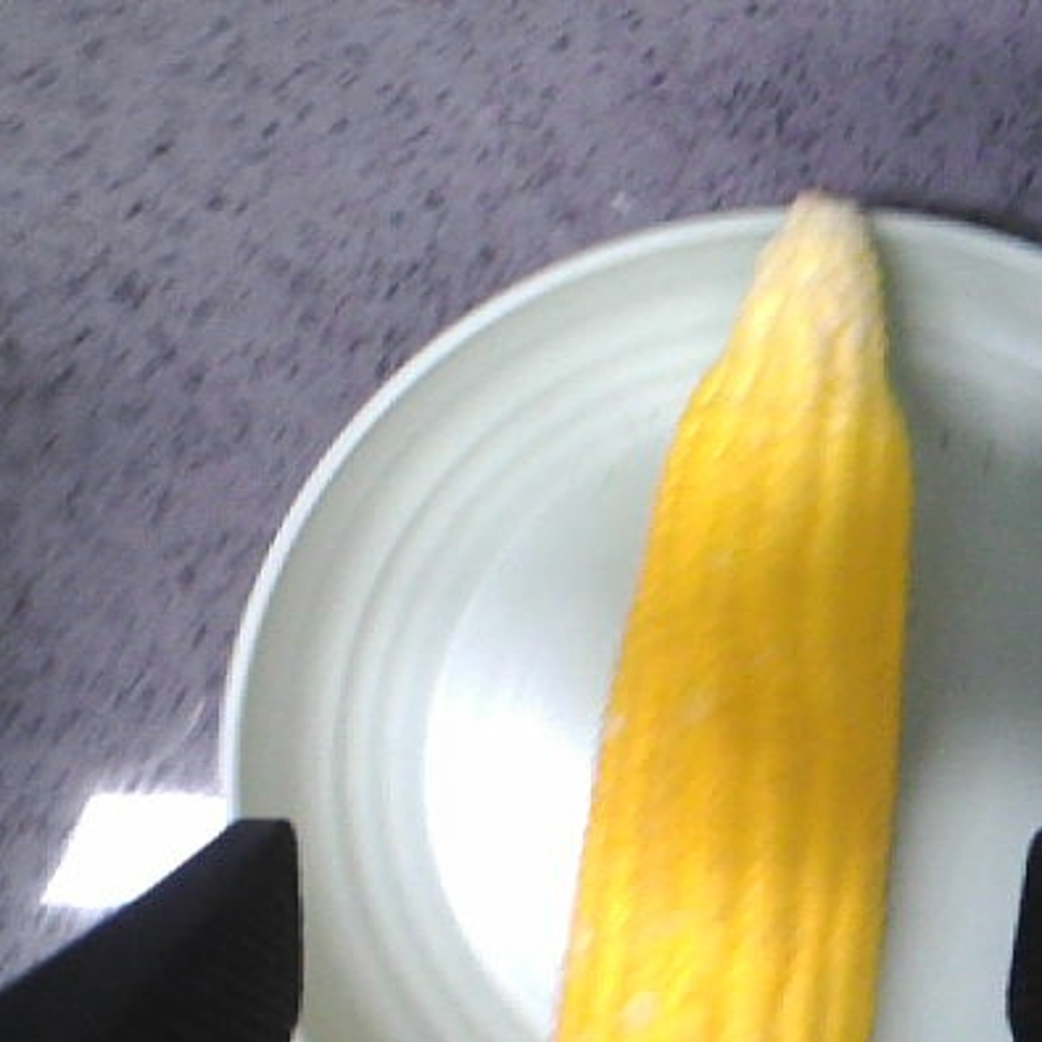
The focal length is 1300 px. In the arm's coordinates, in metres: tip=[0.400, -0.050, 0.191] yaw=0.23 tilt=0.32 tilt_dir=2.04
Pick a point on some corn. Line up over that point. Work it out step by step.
Corn: at (732, 890)
Going straight down, the gripper lands at: (715, 760)
Gap right in the image ≈ 0.002 m
Gap up in the image ≈ -0.020 m
Image right, in the arm's axes = (cos(yaw), sin(yaw)) = (cos(0.23), sin(0.23)) = (0.974, 0.228)
Image up, in the arm's axes = (-sin(yaw), cos(yaw)) = (-0.228, 0.974)
Move = gap right × image right + gap up × image up = 0.002 × (0.974, 0.228) + (-0.020) × (-0.228, 0.974) = (0.007, -0.019) m
Goal = tip + move = (0.400, -0.050) + (0.007, -0.019) = (0.407, -0.069) m
Length of the move = √(0.007² + (-0.019)²) = 0.02025 m
Already lined up (within 0.02 m)? 0.02025 ≥ 0.02, so no
